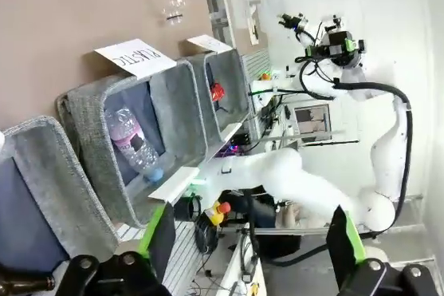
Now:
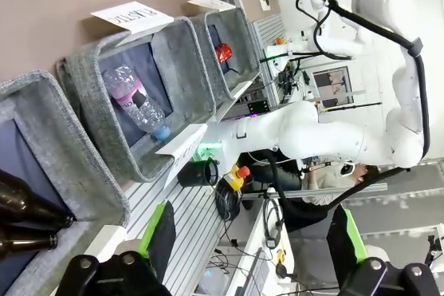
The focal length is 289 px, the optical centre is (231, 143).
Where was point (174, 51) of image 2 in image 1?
[172, 92]
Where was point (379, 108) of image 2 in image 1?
[357, 145]
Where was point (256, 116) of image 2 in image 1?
[241, 156]
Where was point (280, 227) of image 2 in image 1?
[255, 262]
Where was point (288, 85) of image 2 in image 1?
[270, 119]
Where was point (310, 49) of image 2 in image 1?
[295, 87]
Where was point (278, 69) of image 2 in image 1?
[262, 103]
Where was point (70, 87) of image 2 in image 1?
[70, 126]
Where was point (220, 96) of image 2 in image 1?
[211, 138]
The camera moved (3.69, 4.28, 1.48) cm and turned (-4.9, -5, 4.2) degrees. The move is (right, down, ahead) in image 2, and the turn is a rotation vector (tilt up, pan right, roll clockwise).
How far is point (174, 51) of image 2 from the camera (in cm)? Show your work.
Match in image 1: (172, 92)
Lens distortion: too large to triangulate
Estimated depth ≈ 59.5 cm
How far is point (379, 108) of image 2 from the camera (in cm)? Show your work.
Match in image 1: (357, 145)
Lens distortion: too large to triangulate
Estimated depth ≈ 313.6 cm
